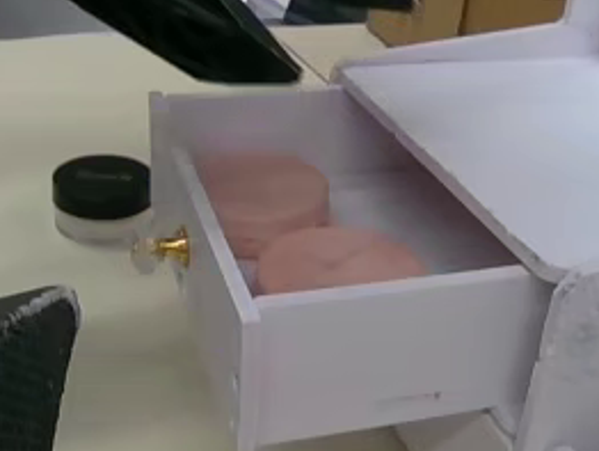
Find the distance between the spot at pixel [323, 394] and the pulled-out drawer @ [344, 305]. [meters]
0.030 m
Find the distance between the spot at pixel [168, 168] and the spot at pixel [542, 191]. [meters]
0.126 m
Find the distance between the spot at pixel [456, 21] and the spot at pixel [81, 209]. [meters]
0.350 m
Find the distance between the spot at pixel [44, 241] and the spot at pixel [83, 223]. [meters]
0.022 m
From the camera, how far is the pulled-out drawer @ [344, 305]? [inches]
9.5 in
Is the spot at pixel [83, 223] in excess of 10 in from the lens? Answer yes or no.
yes
